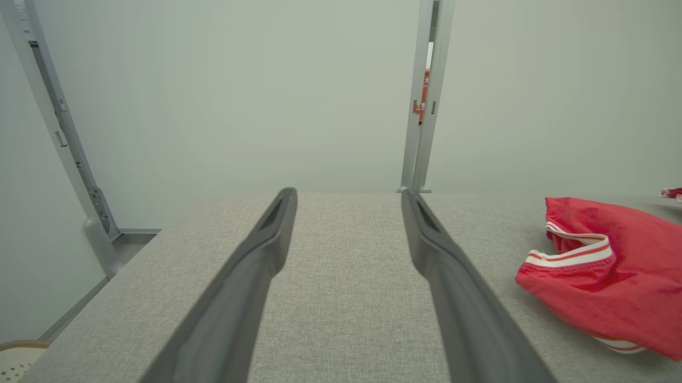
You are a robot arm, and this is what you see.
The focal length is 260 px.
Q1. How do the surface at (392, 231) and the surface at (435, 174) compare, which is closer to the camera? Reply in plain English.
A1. Of the surface at (392, 231) and the surface at (435, 174), nearest the camera position is the surface at (392, 231).

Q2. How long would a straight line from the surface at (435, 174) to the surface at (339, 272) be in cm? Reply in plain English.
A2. The surface at (339, 272) lies at a distance from the surface at (435, 174) of about 59.5 centimeters.

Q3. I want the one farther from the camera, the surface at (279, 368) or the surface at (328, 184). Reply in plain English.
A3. Looking at the surface at (279, 368) and the surface at (328, 184), the one further back is the surface at (328, 184).

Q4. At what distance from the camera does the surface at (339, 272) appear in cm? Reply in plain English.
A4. Looking through the camera, the surface at (339, 272) is about 30.1 centimeters away.

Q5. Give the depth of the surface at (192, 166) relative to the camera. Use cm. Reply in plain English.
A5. The distance from the camera to the surface at (192, 166) is 78.0 centimeters.

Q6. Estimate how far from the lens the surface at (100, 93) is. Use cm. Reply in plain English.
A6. The distance between the camera and the surface at (100, 93) comes out to 68.3 centimeters.

